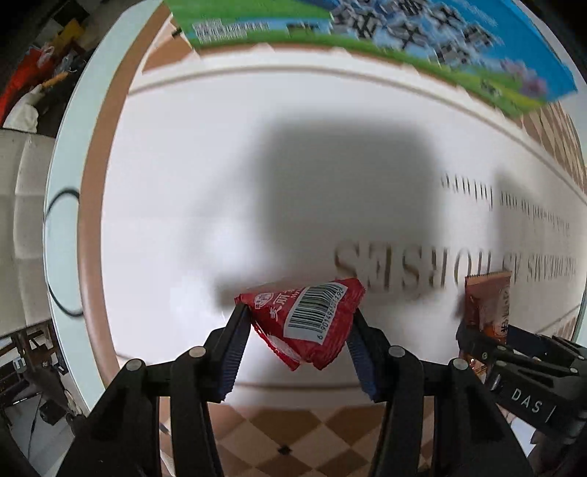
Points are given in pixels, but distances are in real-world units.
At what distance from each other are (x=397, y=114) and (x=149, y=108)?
182 millimetres

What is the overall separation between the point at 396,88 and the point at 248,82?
0.354 feet

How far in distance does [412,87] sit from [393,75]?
0.018m

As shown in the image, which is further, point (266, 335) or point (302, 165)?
point (302, 165)

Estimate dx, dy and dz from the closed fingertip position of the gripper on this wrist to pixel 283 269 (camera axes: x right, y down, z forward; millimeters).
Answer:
(-7, -23, 1)

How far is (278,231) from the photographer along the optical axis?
0.130 m

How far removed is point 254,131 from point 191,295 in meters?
0.110

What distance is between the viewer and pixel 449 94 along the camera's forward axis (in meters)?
0.125

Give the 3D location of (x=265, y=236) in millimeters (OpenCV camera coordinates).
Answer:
(-17, -8, 130)

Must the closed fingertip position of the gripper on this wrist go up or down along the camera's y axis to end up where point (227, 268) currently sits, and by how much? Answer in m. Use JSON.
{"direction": "up", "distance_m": 0.024}

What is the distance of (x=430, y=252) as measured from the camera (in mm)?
134

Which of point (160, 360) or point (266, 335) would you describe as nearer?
point (266, 335)

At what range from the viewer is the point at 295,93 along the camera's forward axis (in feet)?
0.402

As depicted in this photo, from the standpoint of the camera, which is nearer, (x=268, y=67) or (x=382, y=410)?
(x=268, y=67)

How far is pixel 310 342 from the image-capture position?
0.082 m

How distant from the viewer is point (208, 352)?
0.074m

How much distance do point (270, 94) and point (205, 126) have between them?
4.7 centimetres

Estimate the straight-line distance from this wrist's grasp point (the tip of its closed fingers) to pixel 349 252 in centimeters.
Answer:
4.6

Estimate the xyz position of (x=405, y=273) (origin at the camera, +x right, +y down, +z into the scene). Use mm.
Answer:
(72, 15, 134)

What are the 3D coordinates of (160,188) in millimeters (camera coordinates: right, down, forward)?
(-88, -40, 125)

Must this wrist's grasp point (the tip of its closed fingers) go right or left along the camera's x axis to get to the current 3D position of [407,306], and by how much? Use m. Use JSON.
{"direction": "right", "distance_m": 0.076}

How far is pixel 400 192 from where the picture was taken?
0.130 meters

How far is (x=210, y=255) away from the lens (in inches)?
5.09

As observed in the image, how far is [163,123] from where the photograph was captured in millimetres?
121

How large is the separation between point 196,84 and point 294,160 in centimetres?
9.8
